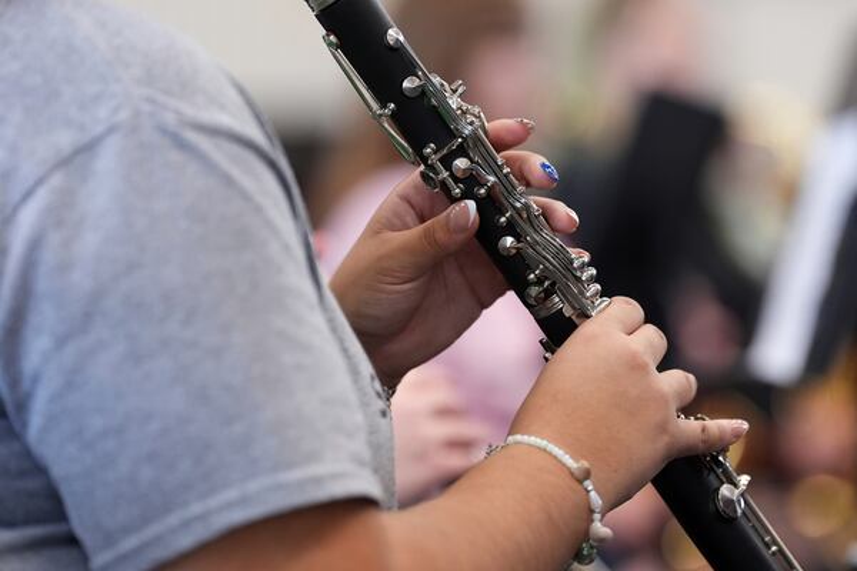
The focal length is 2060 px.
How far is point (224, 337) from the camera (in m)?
0.843
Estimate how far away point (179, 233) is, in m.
0.846
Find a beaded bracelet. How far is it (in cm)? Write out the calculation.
Pixel: (587, 487)
Opposite edges: (527, 434), (602, 543)
Span in the image = √((602 − 527)² + (543 − 434)²) = 132 px
Physical span ≈ 6.0 cm
Distance from the camera = focal length × physical span / span in the image = 2060 × 6.0 / 132 = 93.6 cm
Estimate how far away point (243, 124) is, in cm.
88.3
